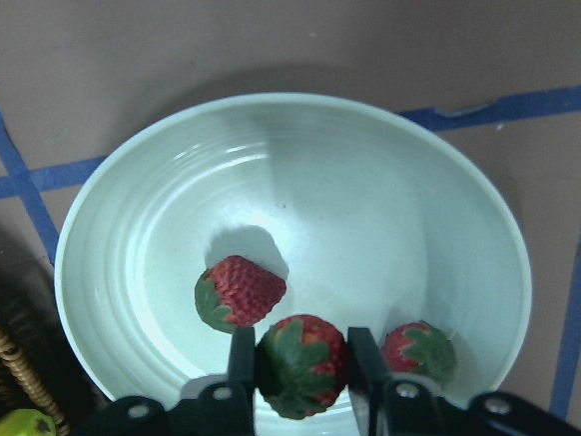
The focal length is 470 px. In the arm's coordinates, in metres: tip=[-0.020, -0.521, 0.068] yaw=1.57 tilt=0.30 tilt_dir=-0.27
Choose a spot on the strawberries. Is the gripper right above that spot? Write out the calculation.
Strawberries: pixel (300, 363)
Going straight down, the gripper lands at: (303, 351)
Error right in the image ≈ 0.000 m
Error up in the image ≈ 0.012 m, ignoring height (the point only appears below the landing spot because of the viewpoint)
Image right, in the arm's axes = (cos(yaw), sin(yaw)) = (cos(1.57), sin(1.57)) = (0.001, 1.000)
Image up, in the arm's axes = (-sin(yaw), cos(yaw)) = (-1.000, 0.001)
Move = error right × image right + error up × image up = 0.000 × (0.001, 1.000) + 0.012 × (-1.000, 0.001) = (-0.012, 0.000) m
Target = tip + move = (-0.020, -0.521) + (-0.012, 0.000) = (-0.032, -0.521) m
Distance to move = √((-0.012)² + 0.000²) = 0.012 m
Lined up (within 0.02 m)? 0.012 < 0.02, so yes
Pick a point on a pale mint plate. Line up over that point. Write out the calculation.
Pale mint plate: pixel (341, 200)
Going straight down, the gripper lands at: (303, 351)
Error right in the image ≈ 0.013 m
Error up in the image ≈ 0.034 m
Image right, in the arm's axes = (cos(yaw), sin(yaw)) = (cos(1.57), sin(1.57)) = (0.001, 1.000)
Image up, in the arm's axes = (-sin(yaw), cos(yaw)) = (-1.000, 0.001)
Move = error right × image right + error up × image up = 0.013 × (0.001, 1.000) + 0.034 × (-1.000, 0.001) = (-0.034, 0.013) m
Target = tip + move = (-0.020, -0.521) + (-0.034, 0.013) = (-0.054, -0.508) m
Distance to move = √((-0.034)² + 0.013²) = 0.036 m
Lined up to begin with (within 0.02 m)? 0.036 ≥ 0.02, so no
